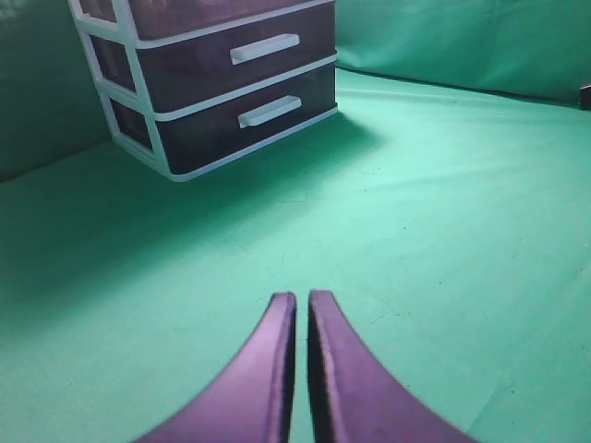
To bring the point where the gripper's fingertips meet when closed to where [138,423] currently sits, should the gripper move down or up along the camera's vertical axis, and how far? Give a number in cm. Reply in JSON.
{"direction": "down", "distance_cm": 13.2}

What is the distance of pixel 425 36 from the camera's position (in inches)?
33.99

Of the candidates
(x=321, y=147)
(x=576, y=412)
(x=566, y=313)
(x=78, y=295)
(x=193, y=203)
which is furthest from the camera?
(x=321, y=147)

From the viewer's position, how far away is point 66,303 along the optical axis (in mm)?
465

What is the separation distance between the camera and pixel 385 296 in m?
0.43

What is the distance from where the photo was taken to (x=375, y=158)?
0.67 metres

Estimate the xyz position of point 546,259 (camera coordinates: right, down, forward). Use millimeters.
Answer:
(250, 53, 458)

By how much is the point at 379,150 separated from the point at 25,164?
21.54 inches

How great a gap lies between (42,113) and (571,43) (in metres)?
0.82

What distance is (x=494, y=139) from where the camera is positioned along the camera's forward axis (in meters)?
0.68

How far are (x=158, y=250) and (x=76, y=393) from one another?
18.4 cm

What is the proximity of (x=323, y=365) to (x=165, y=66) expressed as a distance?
559 millimetres

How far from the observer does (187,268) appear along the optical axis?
0.49m

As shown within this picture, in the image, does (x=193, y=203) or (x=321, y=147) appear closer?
(x=193, y=203)

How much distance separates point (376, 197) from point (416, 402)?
0.52 m

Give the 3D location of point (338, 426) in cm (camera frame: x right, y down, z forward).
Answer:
(0.6, 3.1, 6.4)

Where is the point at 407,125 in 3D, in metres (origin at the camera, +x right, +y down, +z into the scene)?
(0.186, -0.134, 0.755)

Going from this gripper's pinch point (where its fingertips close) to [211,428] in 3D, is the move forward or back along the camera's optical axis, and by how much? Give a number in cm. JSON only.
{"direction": "back", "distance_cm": 5.8}

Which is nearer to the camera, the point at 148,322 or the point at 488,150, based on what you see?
the point at 148,322

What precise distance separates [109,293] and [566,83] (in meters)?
0.74

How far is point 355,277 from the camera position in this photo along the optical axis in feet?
1.51

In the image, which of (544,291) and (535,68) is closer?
(544,291)

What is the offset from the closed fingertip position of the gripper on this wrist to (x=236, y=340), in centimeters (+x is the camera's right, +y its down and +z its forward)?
(-5.5, 8.8, 28.6)

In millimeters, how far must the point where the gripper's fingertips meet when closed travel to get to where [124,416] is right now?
298

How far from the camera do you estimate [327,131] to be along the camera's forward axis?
763 mm

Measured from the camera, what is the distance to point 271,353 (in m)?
0.09

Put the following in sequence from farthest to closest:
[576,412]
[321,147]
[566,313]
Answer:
1. [321,147]
2. [566,313]
3. [576,412]
